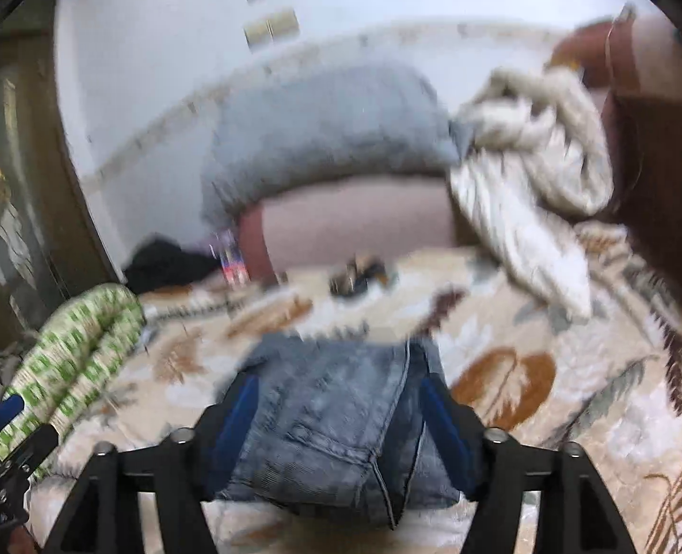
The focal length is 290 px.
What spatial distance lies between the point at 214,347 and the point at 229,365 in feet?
0.235

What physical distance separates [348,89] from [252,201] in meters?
0.357

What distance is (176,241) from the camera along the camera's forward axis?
1034mm

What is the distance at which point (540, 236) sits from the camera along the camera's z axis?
15.67 inches

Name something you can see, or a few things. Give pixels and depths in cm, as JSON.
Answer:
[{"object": "folded pants", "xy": [333, 422], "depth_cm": 20.0}]

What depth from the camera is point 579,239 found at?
387 millimetres

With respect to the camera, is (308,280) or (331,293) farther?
(308,280)

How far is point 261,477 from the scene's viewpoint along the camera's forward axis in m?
0.159

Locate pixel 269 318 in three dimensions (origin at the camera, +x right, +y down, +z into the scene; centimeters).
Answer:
(-12.3, 7.1, 48.9)

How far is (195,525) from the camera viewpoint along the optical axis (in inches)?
1.44

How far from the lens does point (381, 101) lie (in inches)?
20.89

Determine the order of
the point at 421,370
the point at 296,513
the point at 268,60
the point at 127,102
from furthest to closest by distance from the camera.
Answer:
the point at 127,102 > the point at 268,60 > the point at 421,370 > the point at 296,513

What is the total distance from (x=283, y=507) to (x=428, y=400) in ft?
0.649

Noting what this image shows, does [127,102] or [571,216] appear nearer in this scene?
[571,216]

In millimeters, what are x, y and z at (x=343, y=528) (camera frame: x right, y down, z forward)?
(3, 195, 164)

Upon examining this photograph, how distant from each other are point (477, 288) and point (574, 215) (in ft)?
1.021

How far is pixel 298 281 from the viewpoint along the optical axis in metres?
0.583

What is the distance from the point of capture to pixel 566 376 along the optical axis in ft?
0.759
